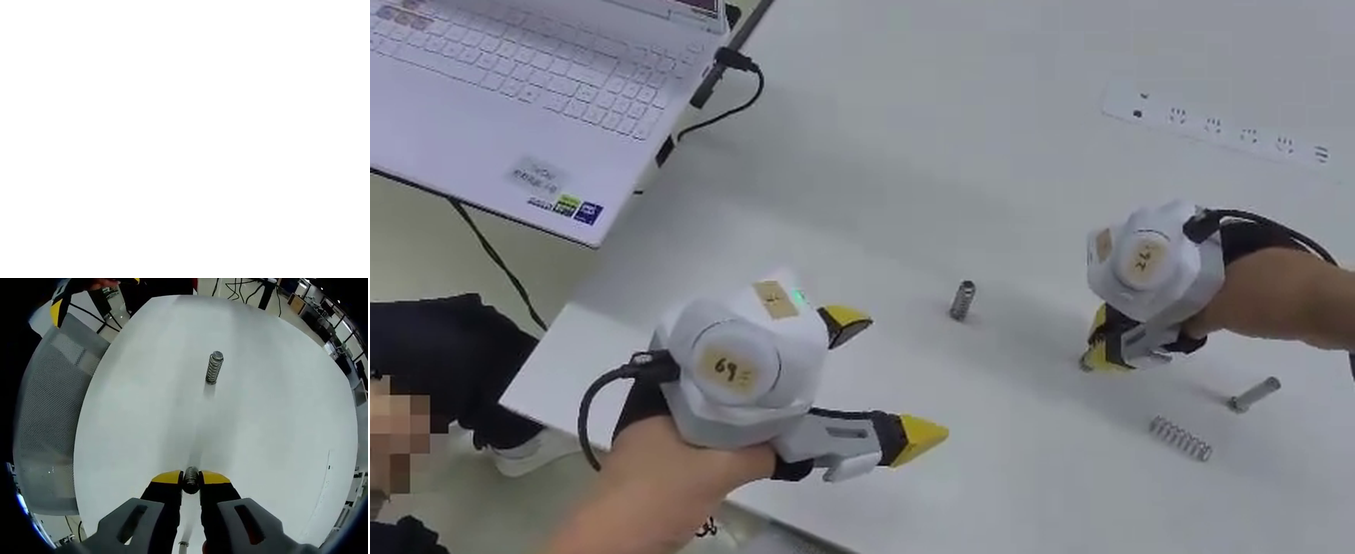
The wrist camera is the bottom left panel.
From this vantage point, how far off is the spring at 191,480?
Answer: 9.9 cm.
From this vantage point, how far off is pixel 169,394?
Answer: 16.8 cm.
From this vantage point, how far off is pixel 253,341?
Answer: 18.9 cm.
From this vantage point, how far off is pixel 105,349?
Answer: 20.7 cm.
